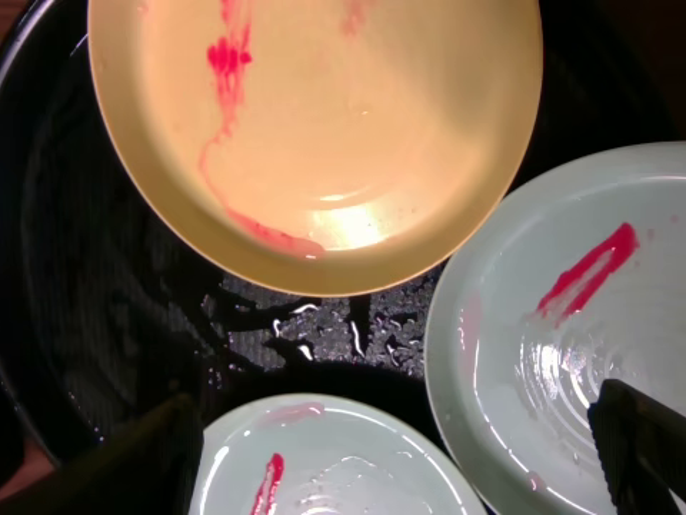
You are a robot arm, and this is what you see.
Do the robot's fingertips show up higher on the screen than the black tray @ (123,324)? No.
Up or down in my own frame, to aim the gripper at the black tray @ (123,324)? Go down.
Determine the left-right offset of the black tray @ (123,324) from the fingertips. Should be 14.8 centimeters to the left.
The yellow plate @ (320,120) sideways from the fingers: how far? From here, 2.9 centimeters to the left.
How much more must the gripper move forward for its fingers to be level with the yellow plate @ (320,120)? Estimated 13.7 centimeters.
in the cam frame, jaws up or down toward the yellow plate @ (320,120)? The answer is up.
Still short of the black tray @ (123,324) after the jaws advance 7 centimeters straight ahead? Yes.
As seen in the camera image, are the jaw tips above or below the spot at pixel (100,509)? In the camera image, the jaw tips are above the spot at pixel (100,509).
